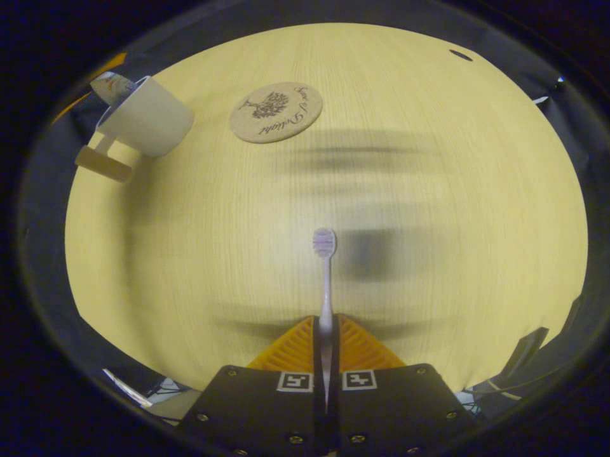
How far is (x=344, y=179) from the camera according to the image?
5.70 inches

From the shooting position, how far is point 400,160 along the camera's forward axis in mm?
140

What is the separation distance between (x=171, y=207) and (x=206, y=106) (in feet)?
0.458

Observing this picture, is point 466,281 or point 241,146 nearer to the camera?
point 466,281

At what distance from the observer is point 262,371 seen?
6.7 centimetres

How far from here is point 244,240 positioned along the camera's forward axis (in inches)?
5.91

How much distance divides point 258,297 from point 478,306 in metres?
0.185

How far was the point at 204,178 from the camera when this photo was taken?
0.164 metres

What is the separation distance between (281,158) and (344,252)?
0.318ft

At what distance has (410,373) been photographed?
2.20 inches

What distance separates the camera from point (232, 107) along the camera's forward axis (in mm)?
172

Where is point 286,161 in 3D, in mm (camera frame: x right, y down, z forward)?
(-15, -60, 153)

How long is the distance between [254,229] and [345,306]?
3.64 inches

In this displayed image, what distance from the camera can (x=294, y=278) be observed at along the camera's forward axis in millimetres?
141

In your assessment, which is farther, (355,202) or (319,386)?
(355,202)

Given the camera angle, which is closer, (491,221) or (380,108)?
(491,221)

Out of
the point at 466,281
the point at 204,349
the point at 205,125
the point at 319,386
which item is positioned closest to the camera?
the point at 319,386

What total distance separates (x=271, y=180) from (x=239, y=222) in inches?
1.73

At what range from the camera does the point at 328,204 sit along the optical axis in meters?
0.144

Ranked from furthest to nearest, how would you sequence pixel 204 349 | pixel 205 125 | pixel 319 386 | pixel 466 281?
pixel 205 125, pixel 204 349, pixel 466 281, pixel 319 386

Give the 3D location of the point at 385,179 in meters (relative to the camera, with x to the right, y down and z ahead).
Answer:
(0.059, -0.042, 0.140)

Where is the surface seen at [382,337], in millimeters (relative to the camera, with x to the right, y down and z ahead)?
(57, 94, 126)

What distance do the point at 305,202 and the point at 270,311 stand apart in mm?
97
